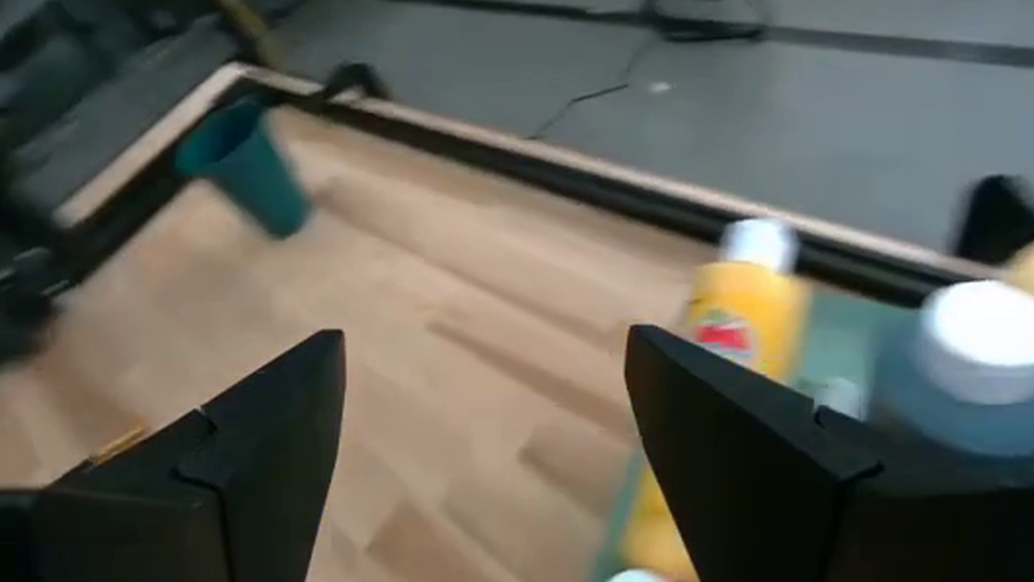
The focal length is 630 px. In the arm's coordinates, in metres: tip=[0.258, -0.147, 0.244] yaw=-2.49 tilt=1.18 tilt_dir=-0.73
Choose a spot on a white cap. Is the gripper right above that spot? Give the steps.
White cap: at (984, 318)
Going straight down, the gripper lands: below the image
Gap right in the image: about 0.109 m
Gap up in the image: about 0.042 m
Image right, in the arm's axes = (cos(yaw), sin(yaw)) = (cos(-2.49), sin(-2.49)) = (-0.795, -0.606)
Image up, in the arm's axes = (-sin(yaw), cos(yaw)) = (0.606, -0.795)
Move = gap right * image right + gap up * image up = 0.109 * (-0.795, -0.606) + 0.042 * (0.606, -0.795) = (-0.061, -0.099) m
Goal = tip + move = (0.258, -0.147) + (-0.061, -0.099) = (0.197, -0.246) m
Length of the move = sqrt((-0.061)^2 + (-0.099)^2) = 0.116 m
Lined up (within 0.02 m)? 0.116 >= 0.02, so no
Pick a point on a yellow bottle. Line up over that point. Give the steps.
Yellow bottle: at (746, 310)
Going straight down, the gripper lands: below the image
Gap right in the image: about 0.062 m
Gap up in the image: about 0.104 m
Image right, in the arm's axes = (cos(yaw), sin(yaw)) = (cos(-2.49), sin(-2.49)) = (-0.795, -0.606)
Image up, in the arm's axes = (-sin(yaw), cos(yaw)) = (0.606, -0.795)
Move = gap right * image right + gap up * image up = 0.062 * (-0.795, -0.606) + 0.104 * (0.606, -0.795) = (0.014, -0.120) m
Goal = tip + move = (0.258, -0.147) + (0.014, -0.120) = (0.272, -0.267) m
Length of the move = sqrt(0.014^2 + (-0.120)^2) = 0.121 m
Lined up before the move (within 0.02 m)? 0.121 >= 0.02, so no
